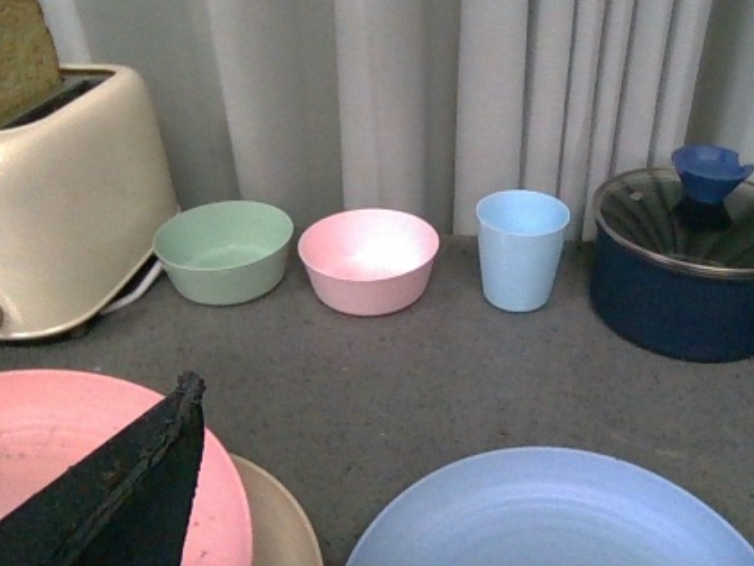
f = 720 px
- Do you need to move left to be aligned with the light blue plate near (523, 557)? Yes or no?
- no
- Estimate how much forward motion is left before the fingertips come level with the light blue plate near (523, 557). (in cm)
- About 17.3 cm.
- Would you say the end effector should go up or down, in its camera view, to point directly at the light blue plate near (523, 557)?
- Down in the wrist-cam view.
